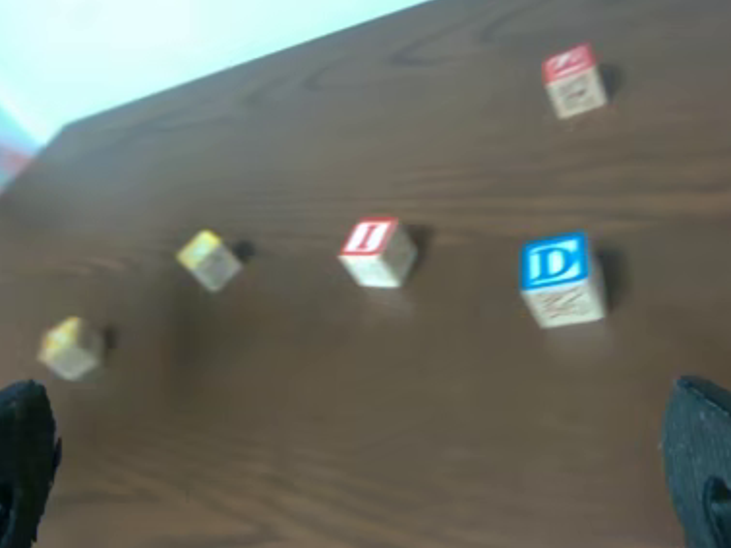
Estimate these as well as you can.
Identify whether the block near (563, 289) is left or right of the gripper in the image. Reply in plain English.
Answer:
Horizontally, the block near (563, 289) is offset from the gripper to the right.
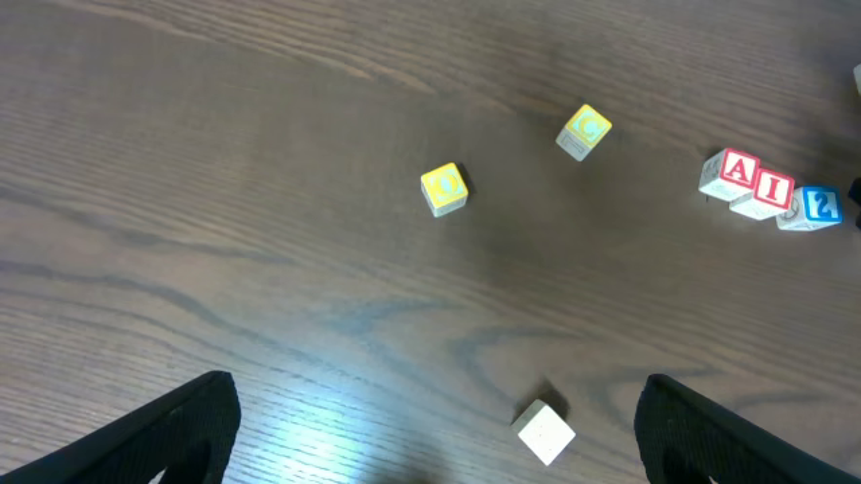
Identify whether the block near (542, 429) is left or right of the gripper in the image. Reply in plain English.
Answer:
Horizontally, the block near (542, 429) is offset from the gripper to the right.
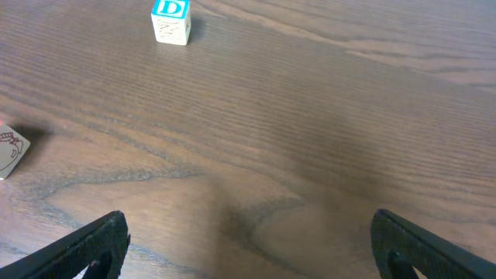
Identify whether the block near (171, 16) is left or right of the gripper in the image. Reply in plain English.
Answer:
Horizontally, the block near (171, 16) is offset from the gripper to the left.
